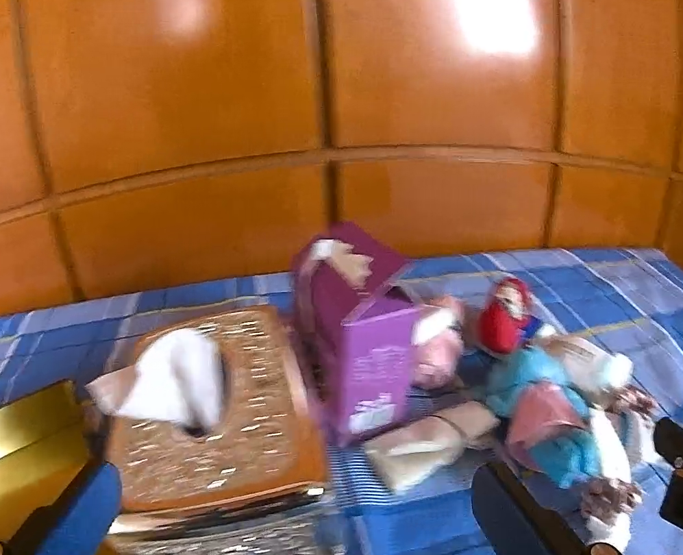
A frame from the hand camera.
The 3D distance between the spot at column 605, row 130 and the spot at column 309, row 84 comes to 53.4cm.
The straight-line distance between the spot at column 19, row 173 and the spot at column 199, row 279 is 31.0cm.
In this image, the depth of the spot at column 19, row 173 is roughly 43.6cm.
The camera is separated from the spot at column 382, row 444 by 28.6cm.
Depth-wise, of the spot at column 147, row 168 and the spot at column 605, row 130, the nearer is the spot at column 147, row 168.
From the viewpoint of this photo, the spot at column 23, row 307 is 51.6cm away.
In this photo, of the spot at column 199, row 279 and the spot at column 309, row 84, the one closer to the camera is the spot at column 309, row 84.
